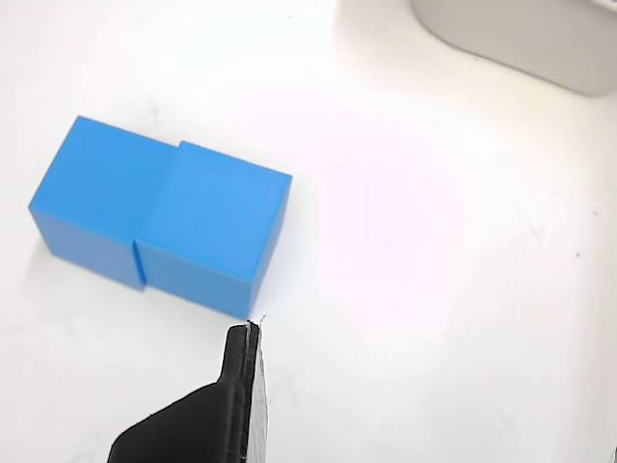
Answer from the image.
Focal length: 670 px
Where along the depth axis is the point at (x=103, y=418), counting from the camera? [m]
Along the camera's viewing axis, the point at (x=103, y=418) is 0.266 m out.
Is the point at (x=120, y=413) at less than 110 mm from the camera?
No
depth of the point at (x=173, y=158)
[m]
In camera coordinates, the point at (x=173, y=158) has a depth of 0.265 m.
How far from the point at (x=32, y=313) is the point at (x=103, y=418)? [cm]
As the crow flies, the point at (x=103, y=418) to the point at (x=32, y=313) is 6.0 cm.
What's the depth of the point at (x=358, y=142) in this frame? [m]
In this image, the depth of the point at (x=358, y=142) is roughly 0.342 m.
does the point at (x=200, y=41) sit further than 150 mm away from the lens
Yes
